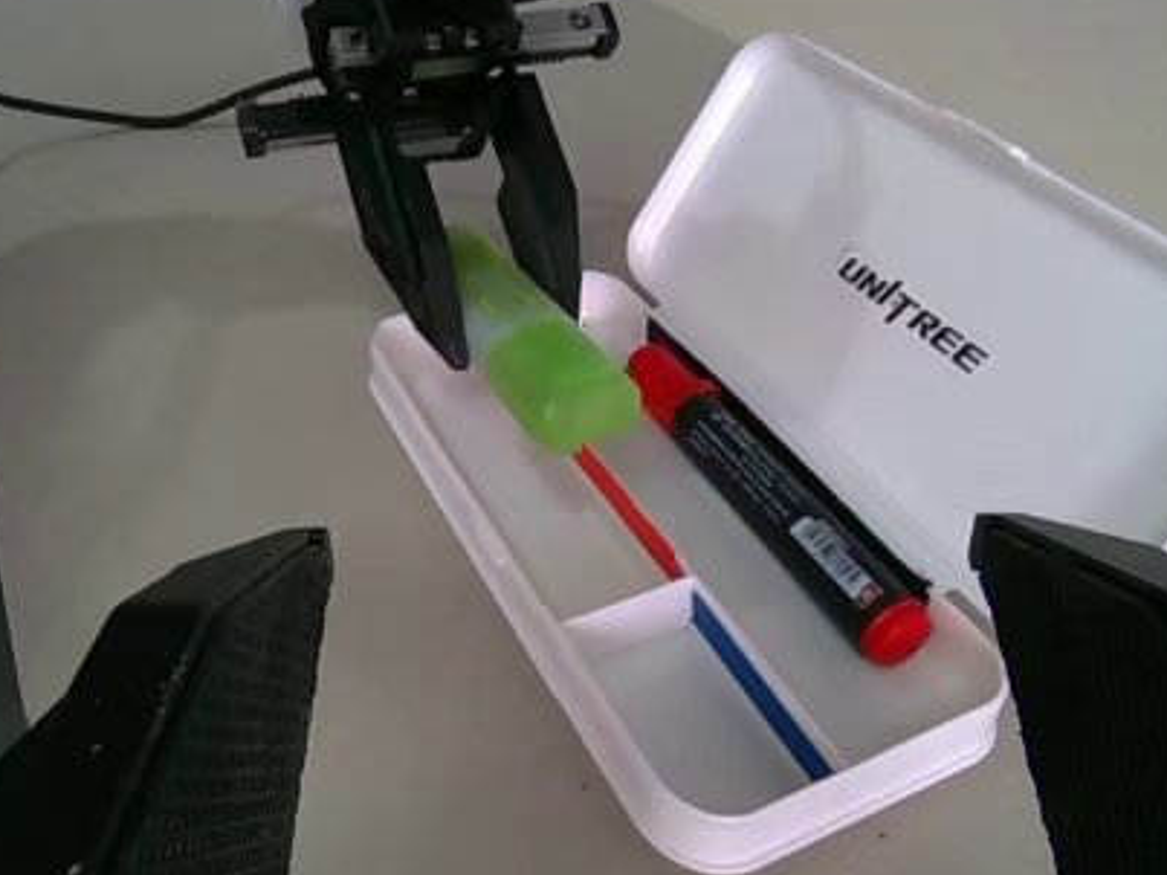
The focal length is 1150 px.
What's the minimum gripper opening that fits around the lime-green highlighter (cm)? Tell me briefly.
Measured across, the lime-green highlighter comes to 2.7 centimeters.
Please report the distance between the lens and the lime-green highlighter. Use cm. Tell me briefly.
From the viewpoint of this photo, the lime-green highlighter is 28.5 centimeters away.
